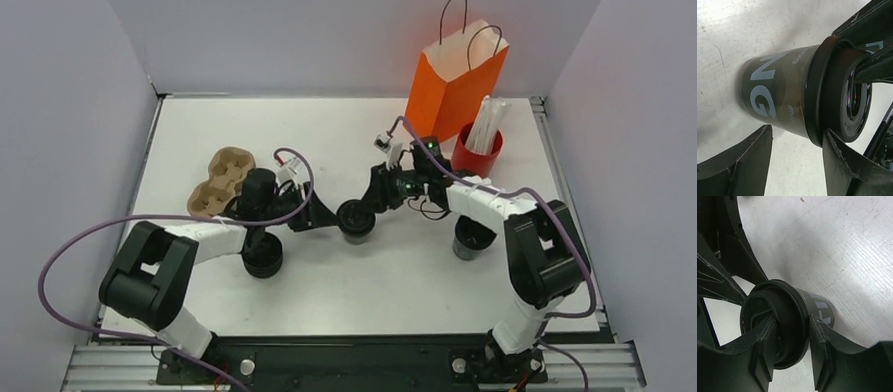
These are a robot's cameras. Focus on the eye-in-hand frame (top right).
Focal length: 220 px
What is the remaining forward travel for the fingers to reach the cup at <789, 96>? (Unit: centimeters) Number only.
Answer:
2.1
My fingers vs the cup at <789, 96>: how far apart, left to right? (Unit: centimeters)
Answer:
0.6 left
